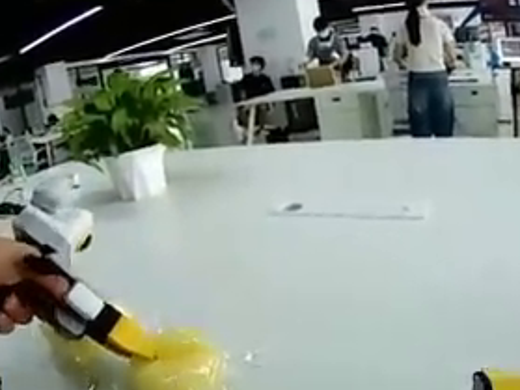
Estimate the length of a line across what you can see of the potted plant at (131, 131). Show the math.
True size ~ 29.1 cm
Opposite edges: (104, 164), (176, 79)
Apparent size = sqrt((176 - 104)**2 + (164 - 79)**2) = 111 px
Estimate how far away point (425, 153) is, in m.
0.978
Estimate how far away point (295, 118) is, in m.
4.258
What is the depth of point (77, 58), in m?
5.435
